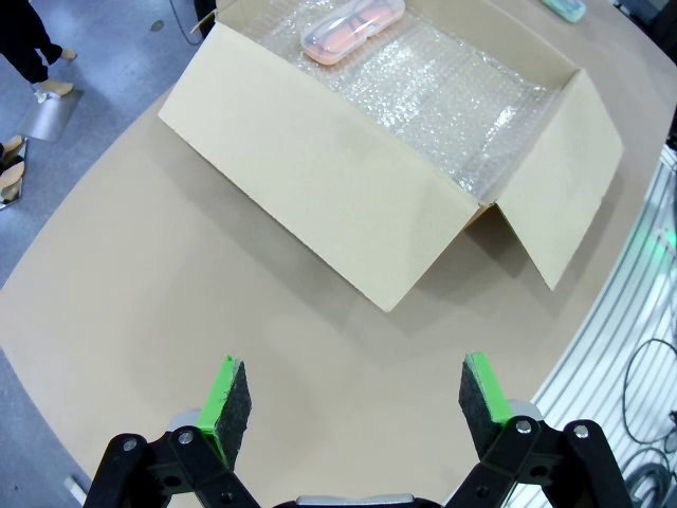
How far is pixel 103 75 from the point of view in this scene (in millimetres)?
1502

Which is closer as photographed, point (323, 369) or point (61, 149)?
point (323, 369)

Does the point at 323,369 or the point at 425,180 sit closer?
the point at 425,180

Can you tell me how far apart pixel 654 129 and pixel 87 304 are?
34.53 inches

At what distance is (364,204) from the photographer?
1.117 feet

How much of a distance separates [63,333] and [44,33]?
6.095ft

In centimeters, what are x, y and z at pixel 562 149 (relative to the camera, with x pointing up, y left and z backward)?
(11.2, -22.8, -33.2)

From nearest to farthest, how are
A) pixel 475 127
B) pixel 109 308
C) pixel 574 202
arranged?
pixel 574 202 → pixel 109 308 → pixel 475 127

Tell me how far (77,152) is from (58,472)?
56.36 inches

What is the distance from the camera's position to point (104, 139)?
4.682ft

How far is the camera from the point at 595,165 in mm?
356

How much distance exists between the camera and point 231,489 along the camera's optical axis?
0.247 ft

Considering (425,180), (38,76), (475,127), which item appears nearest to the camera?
(425,180)

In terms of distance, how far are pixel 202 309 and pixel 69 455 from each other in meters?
1.465

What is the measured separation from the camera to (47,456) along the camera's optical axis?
3.815 ft

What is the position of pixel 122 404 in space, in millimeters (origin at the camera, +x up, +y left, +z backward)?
(-167, 248, -372)

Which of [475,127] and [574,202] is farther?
[475,127]

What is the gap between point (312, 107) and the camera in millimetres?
340

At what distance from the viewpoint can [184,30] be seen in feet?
5.007

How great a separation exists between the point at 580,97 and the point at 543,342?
28.4cm

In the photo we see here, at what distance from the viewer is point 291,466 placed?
14.38 inches

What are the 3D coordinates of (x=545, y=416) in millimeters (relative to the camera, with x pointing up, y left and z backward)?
(-241, -319, -497)

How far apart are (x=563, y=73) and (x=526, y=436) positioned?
0.471 meters
